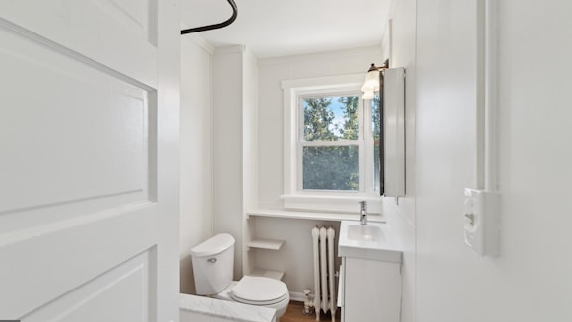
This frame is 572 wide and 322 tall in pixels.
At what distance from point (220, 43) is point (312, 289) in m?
2.58

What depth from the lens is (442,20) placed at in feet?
2.71

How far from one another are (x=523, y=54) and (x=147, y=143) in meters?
0.79

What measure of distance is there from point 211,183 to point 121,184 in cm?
199

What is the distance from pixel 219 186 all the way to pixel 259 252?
84 centimetres

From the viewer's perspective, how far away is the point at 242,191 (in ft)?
7.92

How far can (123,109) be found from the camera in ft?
1.72

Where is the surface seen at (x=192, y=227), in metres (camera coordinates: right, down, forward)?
(-0.83, 0.59, 2.14)

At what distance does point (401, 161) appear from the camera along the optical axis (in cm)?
138

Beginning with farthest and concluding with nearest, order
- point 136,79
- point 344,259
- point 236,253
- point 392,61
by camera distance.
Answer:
1. point 236,253
2. point 392,61
3. point 344,259
4. point 136,79

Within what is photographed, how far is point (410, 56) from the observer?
1.28 m

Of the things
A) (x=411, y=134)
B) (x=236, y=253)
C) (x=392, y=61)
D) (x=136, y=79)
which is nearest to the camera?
(x=136, y=79)

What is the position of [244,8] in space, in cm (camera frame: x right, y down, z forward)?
(-31, -113, 183)

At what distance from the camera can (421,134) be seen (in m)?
1.05

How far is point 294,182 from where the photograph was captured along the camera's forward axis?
2713mm

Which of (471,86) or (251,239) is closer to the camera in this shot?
(471,86)

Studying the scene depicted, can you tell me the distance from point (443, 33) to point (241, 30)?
1.74 meters

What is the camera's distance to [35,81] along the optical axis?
1.15 ft

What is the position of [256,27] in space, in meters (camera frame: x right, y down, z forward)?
(-0.25, -1.13, 2.08)

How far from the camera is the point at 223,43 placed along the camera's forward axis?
7.77 feet

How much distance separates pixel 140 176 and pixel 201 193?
1.80 m

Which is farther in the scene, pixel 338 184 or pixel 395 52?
pixel 338 184

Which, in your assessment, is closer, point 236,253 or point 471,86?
point 471,86
